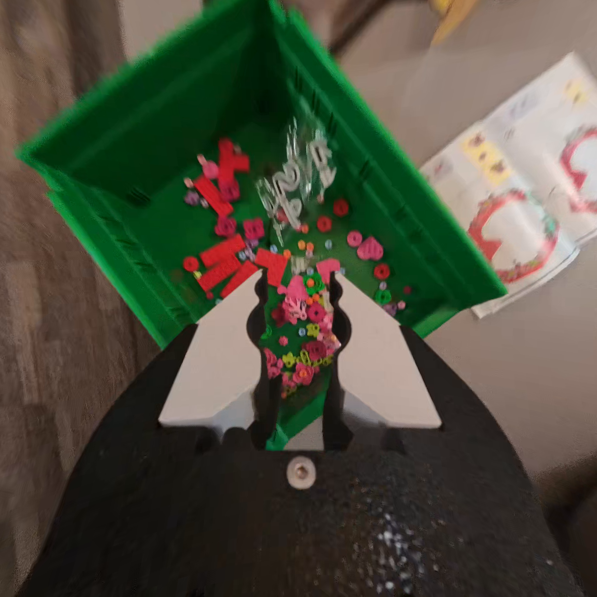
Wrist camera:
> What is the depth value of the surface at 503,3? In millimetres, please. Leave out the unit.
270
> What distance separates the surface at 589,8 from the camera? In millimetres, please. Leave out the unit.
270
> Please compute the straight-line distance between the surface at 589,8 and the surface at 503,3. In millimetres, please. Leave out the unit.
93
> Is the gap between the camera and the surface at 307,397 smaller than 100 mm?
No.
